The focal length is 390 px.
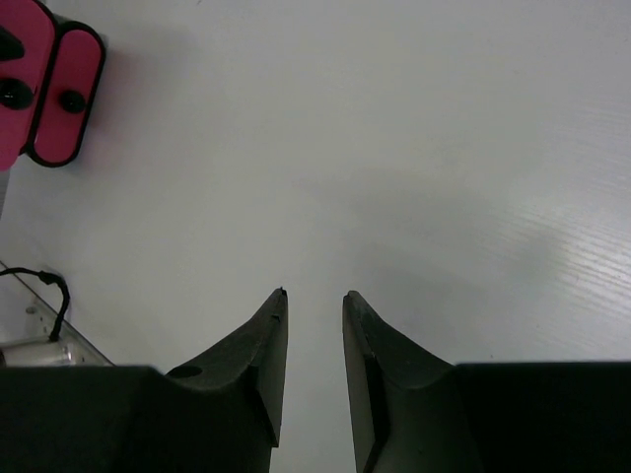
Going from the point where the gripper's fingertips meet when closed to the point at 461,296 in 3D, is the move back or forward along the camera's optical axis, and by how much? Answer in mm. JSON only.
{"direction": "forward", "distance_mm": 151}

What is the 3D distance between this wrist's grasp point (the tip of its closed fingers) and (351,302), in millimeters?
19

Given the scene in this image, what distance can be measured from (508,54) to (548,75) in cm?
3.4

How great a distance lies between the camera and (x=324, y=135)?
1.188 feet

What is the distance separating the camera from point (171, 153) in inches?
18.19

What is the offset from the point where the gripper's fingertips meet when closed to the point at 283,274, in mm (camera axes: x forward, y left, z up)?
(231, 36, -11)

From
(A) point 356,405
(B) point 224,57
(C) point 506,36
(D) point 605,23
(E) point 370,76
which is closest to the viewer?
(A) point 356,405

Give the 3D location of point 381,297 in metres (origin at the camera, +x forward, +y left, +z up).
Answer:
(0.331, -0.050, -0.047)

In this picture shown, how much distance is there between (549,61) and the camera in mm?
275

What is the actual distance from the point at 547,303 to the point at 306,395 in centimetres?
22.2

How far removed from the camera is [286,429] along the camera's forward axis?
0.374 metres

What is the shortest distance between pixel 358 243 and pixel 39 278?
508 millimetres

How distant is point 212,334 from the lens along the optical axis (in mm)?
422

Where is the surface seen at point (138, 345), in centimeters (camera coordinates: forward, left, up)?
(48.2, 23.0, -13.0)

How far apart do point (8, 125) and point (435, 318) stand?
50.2 centimetres

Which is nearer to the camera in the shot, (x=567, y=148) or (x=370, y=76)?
(x=567, y=148)

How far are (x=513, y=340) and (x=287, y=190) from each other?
0.234m

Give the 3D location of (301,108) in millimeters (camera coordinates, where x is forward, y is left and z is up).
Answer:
(375, 21, 128)

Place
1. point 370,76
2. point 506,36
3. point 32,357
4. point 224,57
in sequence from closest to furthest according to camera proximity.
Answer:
point 506,36 < point 370,76 < point 224,57 < point 32,357

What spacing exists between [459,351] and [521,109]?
0.614 feet

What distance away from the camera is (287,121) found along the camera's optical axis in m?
0.383

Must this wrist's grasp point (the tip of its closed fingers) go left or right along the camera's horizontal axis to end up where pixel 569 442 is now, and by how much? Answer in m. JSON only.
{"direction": "right", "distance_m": 0.022}

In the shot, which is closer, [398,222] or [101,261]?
[398,222]

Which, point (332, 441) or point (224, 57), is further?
point (224, 57)

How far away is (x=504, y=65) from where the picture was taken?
289 mm

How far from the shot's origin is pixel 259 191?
1.300 ft

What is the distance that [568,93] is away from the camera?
26.9 cm
